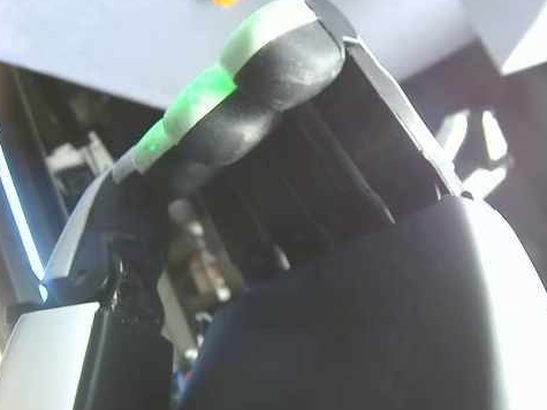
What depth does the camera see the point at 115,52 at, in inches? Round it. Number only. 14
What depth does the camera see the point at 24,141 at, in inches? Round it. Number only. 22
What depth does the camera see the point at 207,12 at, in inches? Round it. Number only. 14
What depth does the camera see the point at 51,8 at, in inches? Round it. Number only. 11
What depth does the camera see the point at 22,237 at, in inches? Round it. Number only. 20
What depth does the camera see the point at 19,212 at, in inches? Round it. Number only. 20
